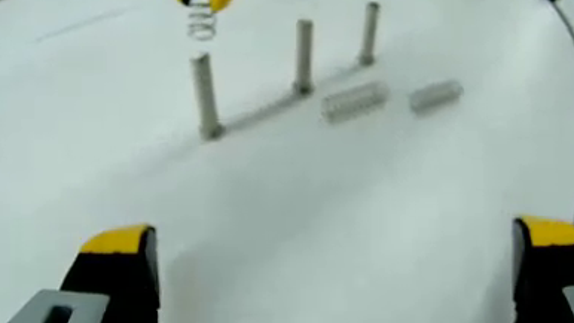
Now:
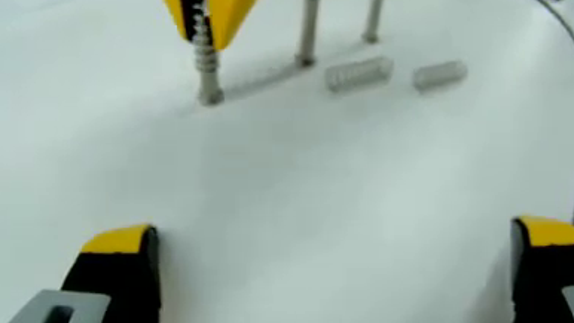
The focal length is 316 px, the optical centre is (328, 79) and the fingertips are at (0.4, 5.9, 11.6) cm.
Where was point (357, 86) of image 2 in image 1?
[354, 112]
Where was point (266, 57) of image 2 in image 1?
[264, 89]
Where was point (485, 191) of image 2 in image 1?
[484, 202]
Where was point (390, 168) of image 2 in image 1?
[387, 194]
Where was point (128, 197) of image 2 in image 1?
[129, 216]
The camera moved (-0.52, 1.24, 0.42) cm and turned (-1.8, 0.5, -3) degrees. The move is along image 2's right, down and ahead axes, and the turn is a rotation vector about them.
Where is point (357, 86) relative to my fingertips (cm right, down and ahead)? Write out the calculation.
Same point in image 1: (354, 112)
Lens distortion: small
Without the rotation = (354, 112) rotated by (1.8, -0.5, 3) degrees = (350, 103)
Disparity in y = 103 - 86 = 17 px
Pixels from centre = 103 - 79 = 24 px
Depth = (focal length * move down - pixels from centre * move ahead) / disparity = (316 * 1.24 - 24 * 0.42) / 17 = (391.84 - 10.08) / 17 = 381.76 / 17 = 22.5 cm
Right of the camera = (x - centre x) * depth / focal length = (357 - 328) * 22.5 / 316 = 2.1 cm
Down from the camera = (y - centre y) * depth / focal length = (86 - 79) * 22.5 / 316 = 0.5 cm
Offset = (right, down, depth) - fingertips = (2.1, 0.5, 22.5) - (0.4, 5.9, 11.6) = (1.7, -5.4, 10.9) cm
Is that point where the fingertips would close? no
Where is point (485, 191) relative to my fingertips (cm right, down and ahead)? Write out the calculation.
Same point in image 1: (484, 202)
Lens distortion: too large to triangulate
Depth by eye ≈ 15.4 cm
Right of the camera ≈ 8.8 cm
Down from the camera ≈ 6.2 cm
Offset = (right, down, depth) - fingertips = (8.8, 6.2, 15.4) - (0.4, 5.9, 11.6) = (8.4, 0.3, 3.8) cm
Is that point where the fingertips would close? no
